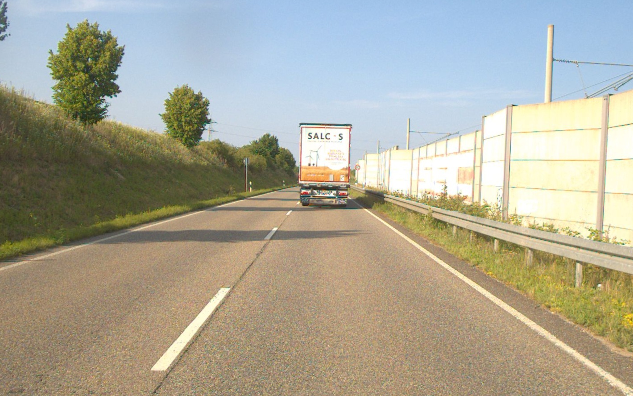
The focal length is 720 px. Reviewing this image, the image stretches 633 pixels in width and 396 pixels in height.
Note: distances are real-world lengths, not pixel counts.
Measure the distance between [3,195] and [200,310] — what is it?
15.3 meters

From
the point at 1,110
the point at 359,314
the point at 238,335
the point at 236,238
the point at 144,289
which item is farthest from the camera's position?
the point at 1,110

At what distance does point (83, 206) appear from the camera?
25.6 metres

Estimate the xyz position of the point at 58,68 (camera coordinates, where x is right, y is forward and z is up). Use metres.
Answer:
(-14.88, 41.65, 7.13)

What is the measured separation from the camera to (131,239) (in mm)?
16451

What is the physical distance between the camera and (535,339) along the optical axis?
7.07 meters

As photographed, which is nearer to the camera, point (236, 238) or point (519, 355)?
point (519, 355)

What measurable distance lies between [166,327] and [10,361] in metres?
1.62

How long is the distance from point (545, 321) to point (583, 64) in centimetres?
2466

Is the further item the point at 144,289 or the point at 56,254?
the point at 56,254

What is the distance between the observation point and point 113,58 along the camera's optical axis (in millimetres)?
41184

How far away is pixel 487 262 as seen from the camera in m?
12.6

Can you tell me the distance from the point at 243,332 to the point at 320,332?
0.75 meters

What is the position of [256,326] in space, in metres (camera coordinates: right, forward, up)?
(-0.61, 7.37, -1.24)

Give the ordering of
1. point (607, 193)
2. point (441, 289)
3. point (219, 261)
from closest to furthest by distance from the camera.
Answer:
point (441, 289)
point (219, 261)
point (607, 193)

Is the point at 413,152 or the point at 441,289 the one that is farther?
the point at 413,152

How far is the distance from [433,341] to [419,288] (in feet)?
11.0

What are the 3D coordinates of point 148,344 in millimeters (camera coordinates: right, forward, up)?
(-1464, 6370, -1222)

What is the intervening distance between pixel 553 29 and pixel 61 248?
2280 centimetres

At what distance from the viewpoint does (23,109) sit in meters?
31.6

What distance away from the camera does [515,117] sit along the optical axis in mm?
27676

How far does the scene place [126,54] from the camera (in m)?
42.5

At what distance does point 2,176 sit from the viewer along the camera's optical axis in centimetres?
2285
